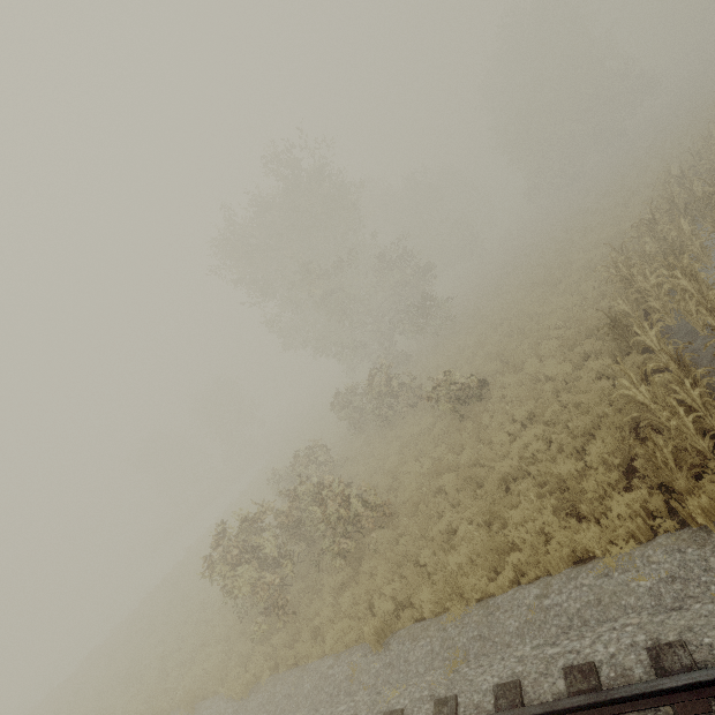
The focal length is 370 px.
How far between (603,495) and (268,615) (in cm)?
1014

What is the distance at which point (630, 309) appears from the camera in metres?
10.7

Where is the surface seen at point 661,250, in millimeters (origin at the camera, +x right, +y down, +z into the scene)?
(10125, -3550, 12182)

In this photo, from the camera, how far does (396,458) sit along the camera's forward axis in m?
14.6

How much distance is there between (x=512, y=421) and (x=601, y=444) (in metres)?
4.20

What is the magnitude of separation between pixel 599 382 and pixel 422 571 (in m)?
6.41

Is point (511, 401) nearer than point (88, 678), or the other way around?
point (511, 401)

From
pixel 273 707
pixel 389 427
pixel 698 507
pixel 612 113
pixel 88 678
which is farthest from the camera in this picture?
pixel 612 113

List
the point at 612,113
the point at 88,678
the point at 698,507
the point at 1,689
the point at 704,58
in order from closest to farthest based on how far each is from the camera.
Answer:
the point at 698,507
the point at 88,678
the point at 612,113
the point at 1,689
the point at 704,58

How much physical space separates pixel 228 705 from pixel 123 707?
299 inches

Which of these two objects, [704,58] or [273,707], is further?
[704,58]

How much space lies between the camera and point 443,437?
13668 mm

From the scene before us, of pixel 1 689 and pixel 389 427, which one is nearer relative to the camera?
pixel 389 427

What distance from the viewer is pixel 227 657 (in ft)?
39.4

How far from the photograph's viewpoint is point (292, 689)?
8009mm

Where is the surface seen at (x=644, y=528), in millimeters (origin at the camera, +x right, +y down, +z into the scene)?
(4614, 2759, 5915)

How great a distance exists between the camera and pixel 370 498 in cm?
1136

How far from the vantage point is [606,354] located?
33.7ft

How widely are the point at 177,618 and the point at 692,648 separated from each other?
821 inches

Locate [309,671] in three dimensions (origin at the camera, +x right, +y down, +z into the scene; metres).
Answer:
(-1.08, 7.10, 8.39)

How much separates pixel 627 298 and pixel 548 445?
5.10 m
